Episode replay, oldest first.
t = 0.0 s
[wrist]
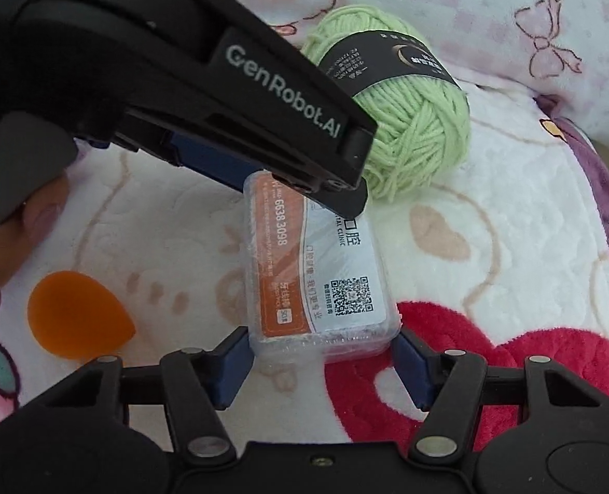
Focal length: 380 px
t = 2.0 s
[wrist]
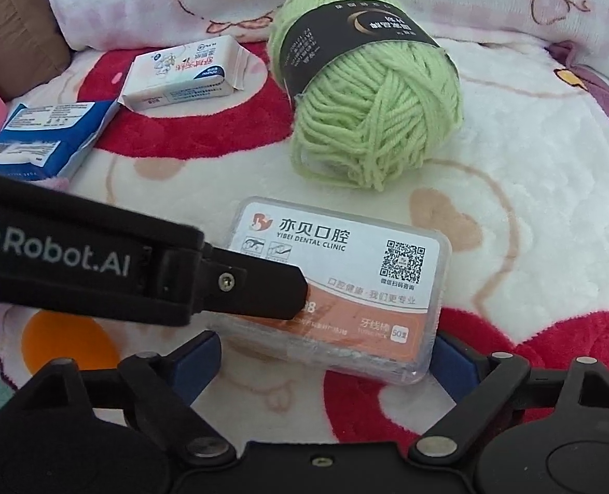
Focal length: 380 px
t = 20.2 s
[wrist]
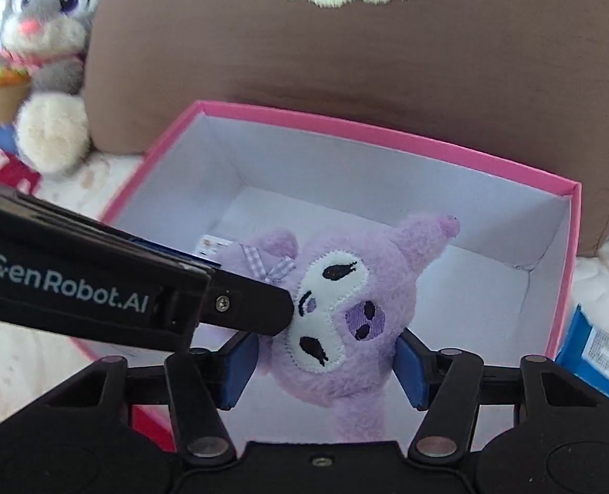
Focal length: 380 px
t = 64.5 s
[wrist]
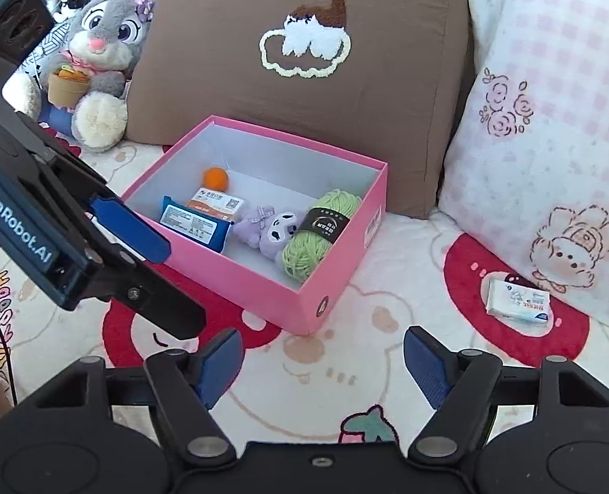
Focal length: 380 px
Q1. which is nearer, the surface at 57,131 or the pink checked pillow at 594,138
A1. the pink checked pillow at 594,138

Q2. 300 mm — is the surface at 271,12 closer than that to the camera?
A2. no

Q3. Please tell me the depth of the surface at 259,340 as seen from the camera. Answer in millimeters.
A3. 439 mm

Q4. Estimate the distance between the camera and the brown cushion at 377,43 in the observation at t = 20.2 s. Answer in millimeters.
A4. 213 mm

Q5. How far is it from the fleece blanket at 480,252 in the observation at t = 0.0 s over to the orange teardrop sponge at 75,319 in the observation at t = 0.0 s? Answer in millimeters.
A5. 198 mm

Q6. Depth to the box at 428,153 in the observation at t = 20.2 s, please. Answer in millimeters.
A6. 218 mm

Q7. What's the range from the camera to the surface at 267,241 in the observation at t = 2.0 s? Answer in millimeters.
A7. 141 mm

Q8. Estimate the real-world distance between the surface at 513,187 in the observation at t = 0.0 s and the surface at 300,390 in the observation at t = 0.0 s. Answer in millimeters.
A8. 173 mm

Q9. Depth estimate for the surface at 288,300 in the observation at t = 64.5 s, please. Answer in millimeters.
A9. 372 mm

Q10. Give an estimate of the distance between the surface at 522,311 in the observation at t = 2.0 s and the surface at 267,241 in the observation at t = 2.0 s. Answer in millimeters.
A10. 107 mm

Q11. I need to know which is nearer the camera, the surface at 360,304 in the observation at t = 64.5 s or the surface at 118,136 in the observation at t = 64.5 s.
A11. the surface at 360,304 in the observation at t = 64.5 s

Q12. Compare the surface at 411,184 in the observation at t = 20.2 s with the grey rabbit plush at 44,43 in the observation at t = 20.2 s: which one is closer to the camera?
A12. the surface at 411,184 in the observation at t = 20.2 s

